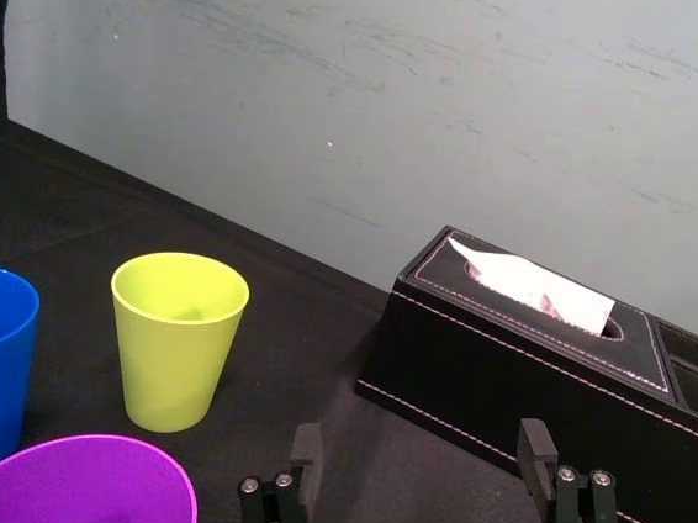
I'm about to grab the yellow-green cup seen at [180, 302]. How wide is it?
55 millimeters
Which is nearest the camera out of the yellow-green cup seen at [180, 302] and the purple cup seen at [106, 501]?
the purple cup
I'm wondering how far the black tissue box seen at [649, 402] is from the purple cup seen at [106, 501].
259 millimeters
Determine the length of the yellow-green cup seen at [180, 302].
95 millimeters
